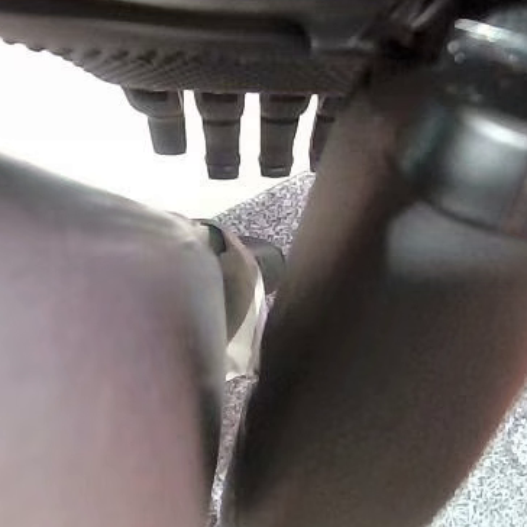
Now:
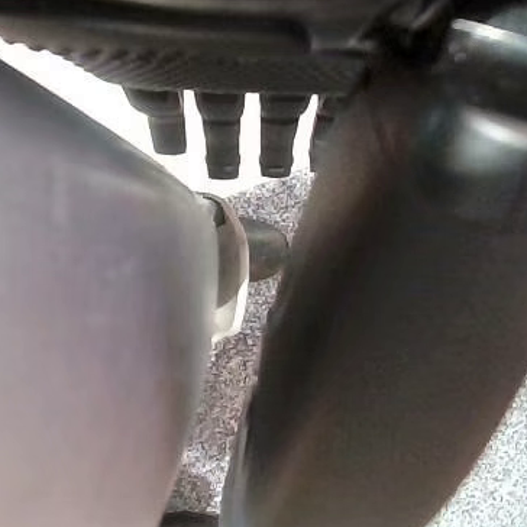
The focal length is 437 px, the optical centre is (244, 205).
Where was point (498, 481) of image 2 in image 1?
[524, 475]
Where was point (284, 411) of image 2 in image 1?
on the gripper
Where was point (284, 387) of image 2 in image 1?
on the gripper
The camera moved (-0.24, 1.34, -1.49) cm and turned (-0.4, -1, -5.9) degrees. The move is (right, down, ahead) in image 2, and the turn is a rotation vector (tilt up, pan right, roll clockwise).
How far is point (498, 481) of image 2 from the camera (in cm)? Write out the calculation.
In image 1: (524, 475)
Lens distortion: small
Corrected for the turn = (524, 475) rotated by (0.4, 1, 5.9) degrees = (504, 502)
Disparity in y = 502 - 481 = 21 px
Pixels from centre = 502 - 205 = 297 px
Depth = (focal length * move down - pixels from centre * move ahead) / disparity = (437 * 1.34 - 297 * (-1.49)) / 21 = (585.58 - (-442.53)) / 21 = 1028.11 / 21 = 49.0 cm
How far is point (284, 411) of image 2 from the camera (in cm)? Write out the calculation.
In image 1: it moves with the camera, so can't triangulate
Estimated depth: about 6.5 cm
